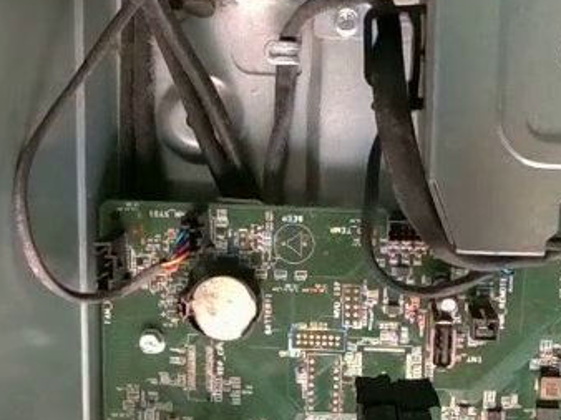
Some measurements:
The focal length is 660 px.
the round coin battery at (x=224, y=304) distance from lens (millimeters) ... 202
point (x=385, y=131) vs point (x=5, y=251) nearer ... point (x=385, y=131)
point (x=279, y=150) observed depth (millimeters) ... 208
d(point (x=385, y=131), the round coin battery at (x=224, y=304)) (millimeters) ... 99
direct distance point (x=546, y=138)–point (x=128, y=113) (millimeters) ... 146
